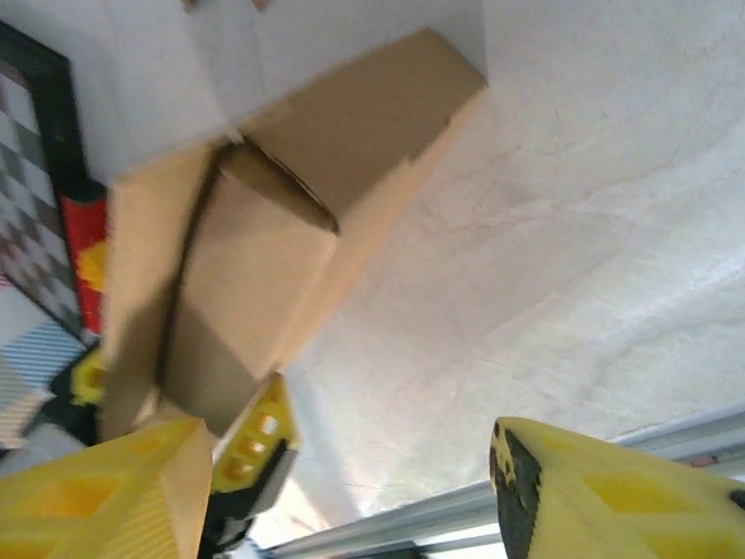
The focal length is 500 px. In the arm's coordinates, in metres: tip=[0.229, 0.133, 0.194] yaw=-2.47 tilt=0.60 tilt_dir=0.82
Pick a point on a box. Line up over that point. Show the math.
Box: at (309, 227)
Going straight down, the gripper lands at: (577, 150)
Gap right in the picture ≈ -0.043 m
Gap up in the picture ≈ 0.013 m, ignoring height (the point only appears below the landing spot because of the viewpoint)
Picture right, in the arm's axes = (cos(yaw), sin(yaw)) = (cos(-2.47), sin(-2.47)) = (-0.783, -0.622)
Picture up, in the arm's axes = (-sin(yaw), cos(yaw)) = (0.622, -0.783)
Move = gap right × picture right + gap up × picture up = -0.043 × (-0.783, -0.622) + 0.013 × (0.622, -0.783) = (0.042, 0.017) m
Goal = tip + move = (0.229, 0.133) + (0.042, 0.017) = (0.271, 0.150) m
Length of the move = √(0.042² + 0.017²) = 0.045 m
Lined up before the move (within 0.02 m)? 0.045 ≥ 0.02, so no
